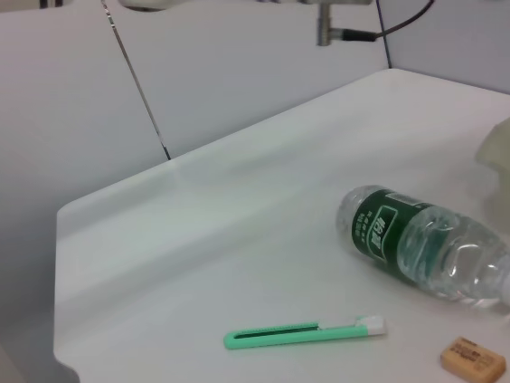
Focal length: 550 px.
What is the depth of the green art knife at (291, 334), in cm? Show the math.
Physical size ≈ 12.7 cm
Edges: (223, 342), (384, 325)
Apparent size = √((384 − 223)² + (342 − 325)²) = 162 px
Depth = focal length × physical size ÷ apparent size = 550 × 12.7 ÷ 162 = 43.1 cm
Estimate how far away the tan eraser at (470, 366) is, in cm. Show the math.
Physical size ≈ 2.4 cm
Edges: (464, 380), (481, 346)
Apparent size = √((481 − 464)² + (380 − 346)²) = 38 px
Depth = focal length × physical size ÷ apparent size = 550 × 2.4 ÷ 38 = 34.7 cm
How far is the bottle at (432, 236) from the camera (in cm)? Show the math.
Physical size ≈ 6.3 cm
Edges: (415, 286), (443, 207)
Apparent size = √((443 − 415)² + (286 − 207)²) = 84 px
Depth = focal length × physical size ÷ apparent size = 550 × 6.3 ÷ 84 = 41.2 cm
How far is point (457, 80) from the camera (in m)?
0.775
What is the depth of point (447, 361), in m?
0.348
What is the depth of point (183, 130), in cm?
89.0
